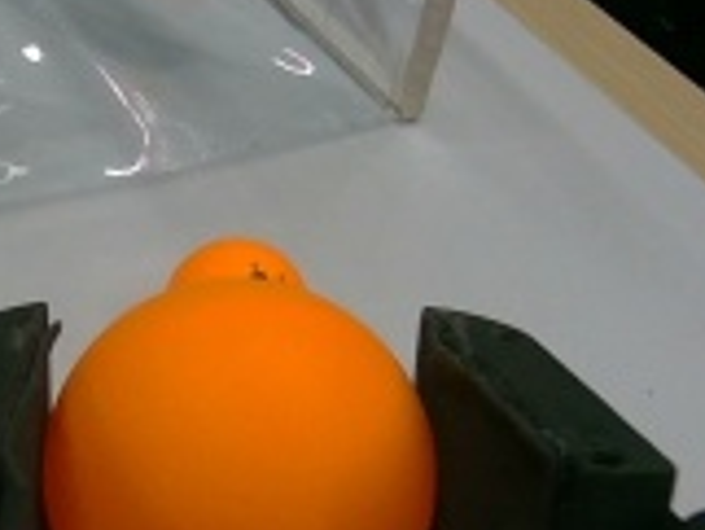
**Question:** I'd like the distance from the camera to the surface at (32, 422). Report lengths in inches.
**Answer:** 3.3 in

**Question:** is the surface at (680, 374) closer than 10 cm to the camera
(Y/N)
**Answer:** N

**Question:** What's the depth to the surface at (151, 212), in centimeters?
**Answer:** 30.3 cm

